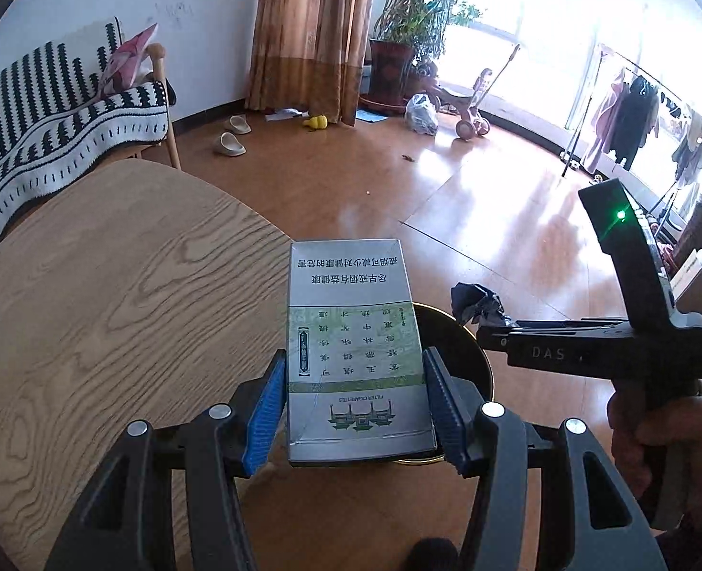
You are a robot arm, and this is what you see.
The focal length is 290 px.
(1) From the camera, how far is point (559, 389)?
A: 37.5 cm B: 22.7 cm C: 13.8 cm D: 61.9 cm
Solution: D: 61.9 cm
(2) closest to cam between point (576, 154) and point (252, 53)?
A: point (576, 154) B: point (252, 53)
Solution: B: point (252, 53)
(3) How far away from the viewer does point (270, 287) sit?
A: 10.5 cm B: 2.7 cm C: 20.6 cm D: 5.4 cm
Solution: C: 20.6 cm
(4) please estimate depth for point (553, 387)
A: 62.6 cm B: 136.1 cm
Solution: A: 62.6 cm
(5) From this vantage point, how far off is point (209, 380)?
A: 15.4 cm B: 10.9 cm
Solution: A: 15.4 cm
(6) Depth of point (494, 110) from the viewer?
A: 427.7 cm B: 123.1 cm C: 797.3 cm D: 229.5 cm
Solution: D: 229.5 cm
